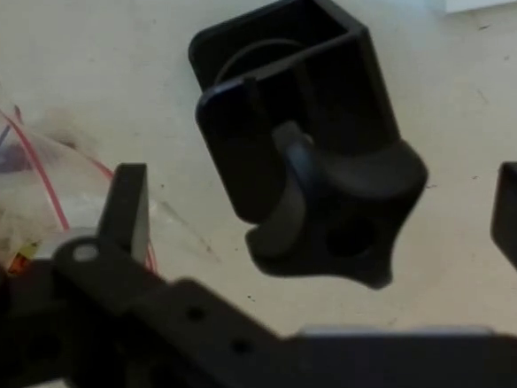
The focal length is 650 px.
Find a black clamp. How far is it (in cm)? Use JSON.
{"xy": [323, 173], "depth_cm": 13.5}
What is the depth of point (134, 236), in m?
0.127
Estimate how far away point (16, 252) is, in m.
0.269
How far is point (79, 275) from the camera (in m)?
0.109
